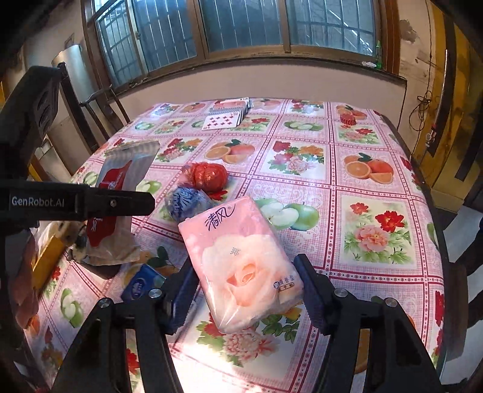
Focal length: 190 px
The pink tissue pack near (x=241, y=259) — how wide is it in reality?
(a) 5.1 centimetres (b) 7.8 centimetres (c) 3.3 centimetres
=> (a) 5.1 centimetres
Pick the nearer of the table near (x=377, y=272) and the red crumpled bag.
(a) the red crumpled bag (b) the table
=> (b) the table
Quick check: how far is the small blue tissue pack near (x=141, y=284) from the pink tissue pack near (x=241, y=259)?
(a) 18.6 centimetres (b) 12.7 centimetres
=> (b) 12.7 centimetres
